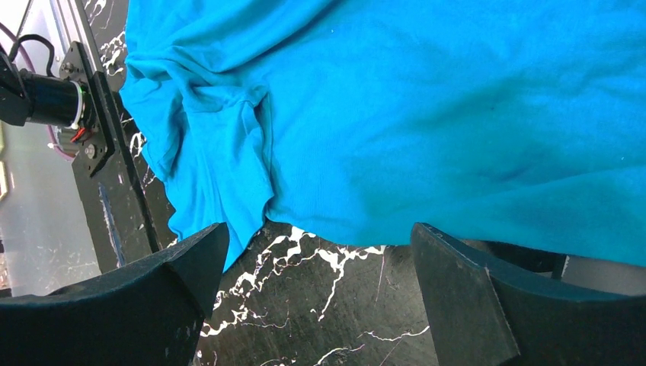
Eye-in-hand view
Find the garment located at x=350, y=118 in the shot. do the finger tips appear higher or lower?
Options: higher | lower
lower

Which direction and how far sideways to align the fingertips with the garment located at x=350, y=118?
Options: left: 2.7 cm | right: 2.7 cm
right: 2.7 cm

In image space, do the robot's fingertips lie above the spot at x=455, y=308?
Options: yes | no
yes

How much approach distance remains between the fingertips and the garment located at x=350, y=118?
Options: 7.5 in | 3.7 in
3.7 in

